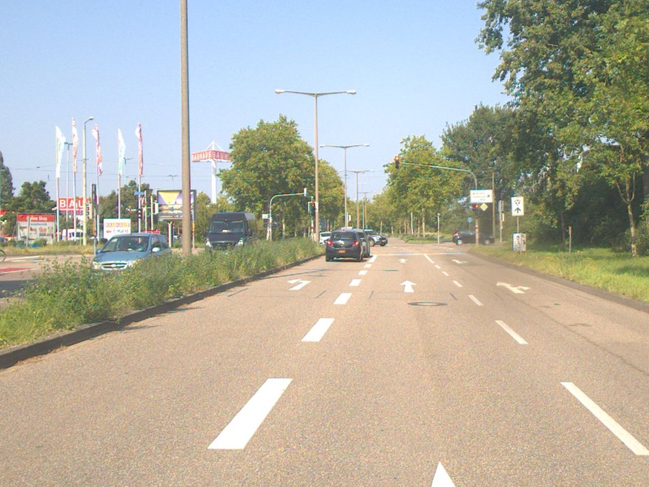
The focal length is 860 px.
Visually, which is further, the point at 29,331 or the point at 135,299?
the point at 135,299

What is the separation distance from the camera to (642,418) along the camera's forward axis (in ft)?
22.7

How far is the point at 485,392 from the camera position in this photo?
8204 mm

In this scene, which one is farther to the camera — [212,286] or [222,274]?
[222,274]

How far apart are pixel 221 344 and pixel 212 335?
0.94 m

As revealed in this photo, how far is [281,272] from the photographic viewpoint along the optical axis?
3020cm

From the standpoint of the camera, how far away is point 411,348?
36.8ft

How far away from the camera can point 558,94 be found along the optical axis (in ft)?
127

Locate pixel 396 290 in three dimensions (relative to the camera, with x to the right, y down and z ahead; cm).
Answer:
(179, 113, 2159)

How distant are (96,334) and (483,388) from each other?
239 inches

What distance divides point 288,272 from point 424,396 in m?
22.3

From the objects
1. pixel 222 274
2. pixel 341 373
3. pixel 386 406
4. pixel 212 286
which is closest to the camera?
pixel 386 406

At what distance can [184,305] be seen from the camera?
1707 cm

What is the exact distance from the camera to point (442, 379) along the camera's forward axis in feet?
29.2

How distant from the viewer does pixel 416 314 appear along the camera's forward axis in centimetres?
1579

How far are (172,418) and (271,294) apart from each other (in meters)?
12.9

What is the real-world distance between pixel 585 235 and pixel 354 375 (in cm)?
4369

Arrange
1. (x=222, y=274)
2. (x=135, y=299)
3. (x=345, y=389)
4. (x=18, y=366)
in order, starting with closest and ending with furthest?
(x=345, y=389)
(x=18, y=366)
(x=135, y=299)
(x=222, y=274)

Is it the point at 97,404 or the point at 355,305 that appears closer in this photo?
the point at 97,404

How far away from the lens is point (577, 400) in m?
7.77

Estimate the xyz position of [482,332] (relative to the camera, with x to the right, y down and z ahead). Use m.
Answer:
(2.41, 1.29, 13.04)

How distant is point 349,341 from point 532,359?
277 centimetres

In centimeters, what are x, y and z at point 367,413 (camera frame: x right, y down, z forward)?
(36, 135, 722)
